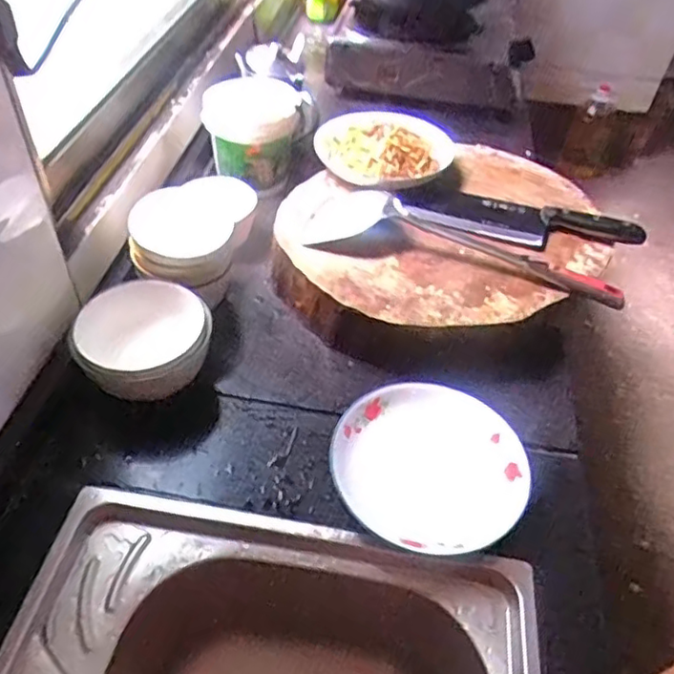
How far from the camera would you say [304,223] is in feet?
2.50

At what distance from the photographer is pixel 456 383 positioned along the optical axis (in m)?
0.67

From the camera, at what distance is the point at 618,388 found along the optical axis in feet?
5.44

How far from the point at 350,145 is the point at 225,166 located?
190 mm

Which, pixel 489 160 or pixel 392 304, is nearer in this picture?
pixel 392 304

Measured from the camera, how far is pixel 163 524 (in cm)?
56.4

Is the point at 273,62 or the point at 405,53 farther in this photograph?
the point at 405,53

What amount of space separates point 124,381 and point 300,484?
0.20 meters

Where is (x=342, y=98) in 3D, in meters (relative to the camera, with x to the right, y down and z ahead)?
(0.010, -0.438, 1.138)

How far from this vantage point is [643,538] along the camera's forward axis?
4.516ft

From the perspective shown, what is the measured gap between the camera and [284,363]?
0.71 m

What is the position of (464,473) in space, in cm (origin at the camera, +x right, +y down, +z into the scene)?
(12.6, 13.6, 61.3)

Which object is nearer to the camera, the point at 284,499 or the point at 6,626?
the point at 6,626

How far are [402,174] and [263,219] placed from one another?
221mm

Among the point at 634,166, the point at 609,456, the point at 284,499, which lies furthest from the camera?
the point at 634,166

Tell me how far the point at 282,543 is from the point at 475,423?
23.2cm

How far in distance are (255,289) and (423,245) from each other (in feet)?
0.71

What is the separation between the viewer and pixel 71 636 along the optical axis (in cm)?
49.7

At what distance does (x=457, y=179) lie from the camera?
841 mm

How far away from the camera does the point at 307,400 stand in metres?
0.68

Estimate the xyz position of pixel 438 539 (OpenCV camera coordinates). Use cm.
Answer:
(9.2, 18.3, 55.8)

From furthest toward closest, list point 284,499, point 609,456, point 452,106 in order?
point 609,456, point 452,106, point 284,499

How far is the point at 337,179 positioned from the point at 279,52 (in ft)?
0.78
